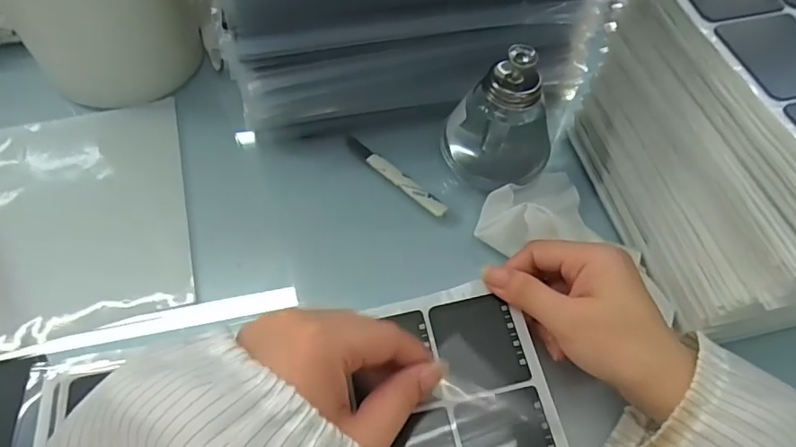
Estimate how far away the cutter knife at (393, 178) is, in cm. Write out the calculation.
Edges: (346, 138), (445, 213)
Real size across the line of sight ≈ 9.5 cm
Apparent size = √((445 - 346)² + (213 - 138)²) = 124 px
Focal length ≈ 510 px
Distance = focal length · real size / apparent size = 510 · 9.5 / 124 = 39.1 cm
